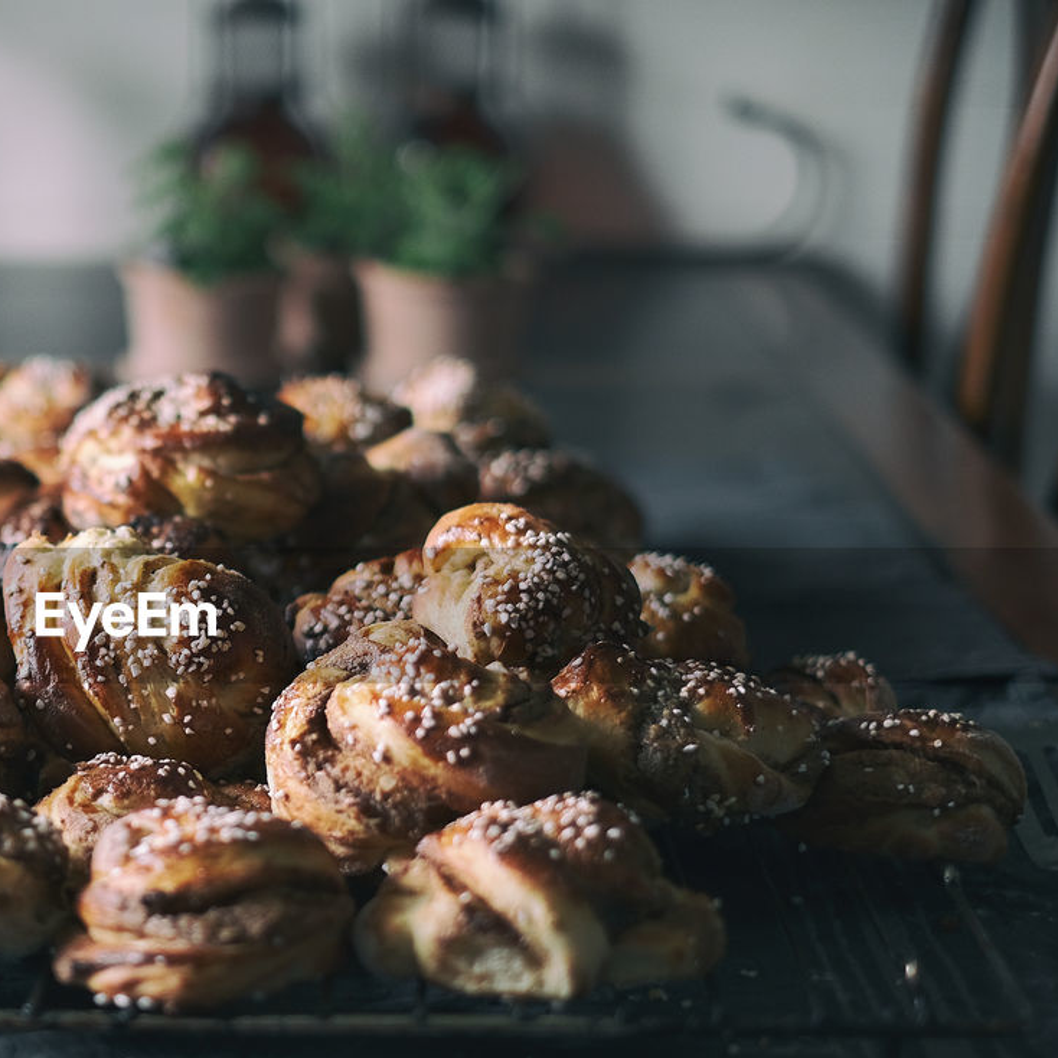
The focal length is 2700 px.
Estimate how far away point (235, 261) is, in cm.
146.8
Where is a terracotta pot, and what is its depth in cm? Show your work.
Location: (438, 322)
Endpoints: (365, 326), (523, 316)
Span in pixels = √((523 − 365)² + (326 − 316)²) = 158 px
Physical span ≈ 8.7 cm
Depth = focal length × physical span ÷ span in pixels = 2700 × 8.7 ÷ 158 = 148.7 cm
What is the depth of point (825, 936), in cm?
80.6
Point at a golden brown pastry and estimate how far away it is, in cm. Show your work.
Location: (538, 907)
Endpoints: (365, 907), (715, 907)
Span in pixels = 715 − 365 = 350 px
Physical span ≈ 9.8 cm
Depth = focal length × physical span ÷ span in pixels = 2700 × 9.8 ÷ 350 = 75.6 cm
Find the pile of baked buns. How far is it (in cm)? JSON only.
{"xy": [237, 735], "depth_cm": 84.2}
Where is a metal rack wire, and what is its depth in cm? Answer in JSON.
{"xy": [735, 1021], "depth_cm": 71.2}
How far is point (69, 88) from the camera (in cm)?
211.8
